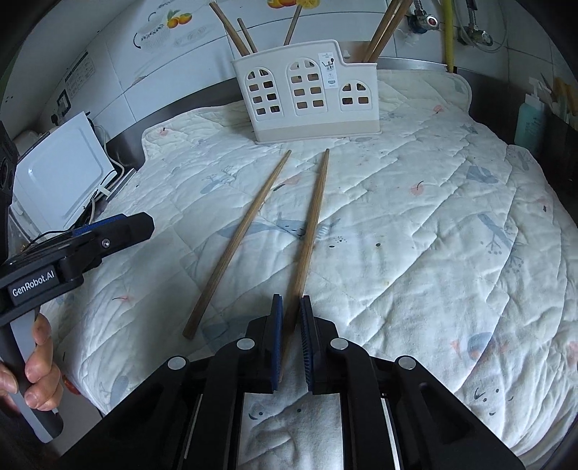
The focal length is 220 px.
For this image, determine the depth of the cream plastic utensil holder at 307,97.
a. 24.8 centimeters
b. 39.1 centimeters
a
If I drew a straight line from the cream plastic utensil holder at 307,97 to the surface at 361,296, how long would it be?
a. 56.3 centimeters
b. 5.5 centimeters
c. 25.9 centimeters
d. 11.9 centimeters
c
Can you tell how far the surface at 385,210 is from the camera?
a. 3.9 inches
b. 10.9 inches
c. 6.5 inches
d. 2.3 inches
c
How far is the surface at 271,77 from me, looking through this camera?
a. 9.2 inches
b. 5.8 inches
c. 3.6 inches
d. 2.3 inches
a
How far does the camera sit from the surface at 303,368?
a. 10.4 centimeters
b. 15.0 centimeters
a
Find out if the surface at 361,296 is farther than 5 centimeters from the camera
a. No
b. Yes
b
